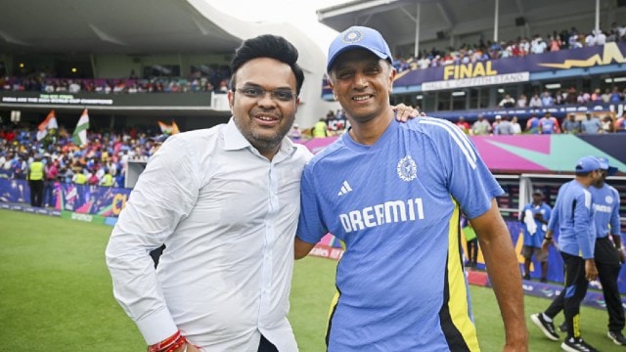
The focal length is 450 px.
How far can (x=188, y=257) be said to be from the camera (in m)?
2.03

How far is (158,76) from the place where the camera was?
120 ft

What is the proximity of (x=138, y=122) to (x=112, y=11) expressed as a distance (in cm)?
886

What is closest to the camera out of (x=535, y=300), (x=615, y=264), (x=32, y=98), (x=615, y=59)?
(x=615, y=264)

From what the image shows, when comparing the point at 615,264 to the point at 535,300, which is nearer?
the point at 615,264

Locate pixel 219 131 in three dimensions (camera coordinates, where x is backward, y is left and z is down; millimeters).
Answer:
(-2201, 457, -218)

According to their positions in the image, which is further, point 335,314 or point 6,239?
point 6,239

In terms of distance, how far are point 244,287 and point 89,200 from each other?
17.6m

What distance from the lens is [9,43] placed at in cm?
3681

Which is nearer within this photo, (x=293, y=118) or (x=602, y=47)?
(x=293, y=118)

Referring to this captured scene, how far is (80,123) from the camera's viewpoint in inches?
750

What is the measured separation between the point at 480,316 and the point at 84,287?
5.66 metres

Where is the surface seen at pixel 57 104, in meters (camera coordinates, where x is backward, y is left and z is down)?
(-33.97, 19.30, -5.42)

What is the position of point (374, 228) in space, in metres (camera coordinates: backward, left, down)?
(-2.00, -0.27, 0.23)

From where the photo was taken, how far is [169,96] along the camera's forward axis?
104 ft

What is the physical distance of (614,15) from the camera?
75.5 feet

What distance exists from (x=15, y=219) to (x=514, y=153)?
632 inches

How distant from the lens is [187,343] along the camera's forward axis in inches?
74.4

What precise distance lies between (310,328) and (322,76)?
95.8 feet

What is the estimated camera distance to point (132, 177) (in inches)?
904

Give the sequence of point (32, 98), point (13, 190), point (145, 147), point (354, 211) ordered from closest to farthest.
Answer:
1. point (354, 211)
2. point (13, 190)
3. point (145, 147)
4. point (32, 98)

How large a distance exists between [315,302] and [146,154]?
2167 cm

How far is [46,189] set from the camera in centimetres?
1920
